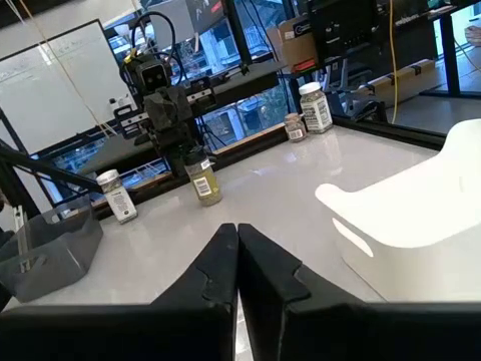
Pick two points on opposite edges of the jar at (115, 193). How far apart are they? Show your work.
Real size ≈ 11.3 cm
Endpoints: (105, 172), (128, 220)
Size in pixels = √((128 - 105)² + (220 - 172)²) = 53 px
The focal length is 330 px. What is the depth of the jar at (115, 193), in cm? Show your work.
Distance = focal length × real size / size in pixels = 330 × 11.3 / 53 = 70.4 cm
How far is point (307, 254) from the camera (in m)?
0.38
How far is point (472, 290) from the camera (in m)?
0.24
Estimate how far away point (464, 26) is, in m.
3.32
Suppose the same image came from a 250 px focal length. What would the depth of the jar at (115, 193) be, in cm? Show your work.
Distance = focal length × real size / size in pixels = 250 × 11.3 / 53 = 53.3 cm
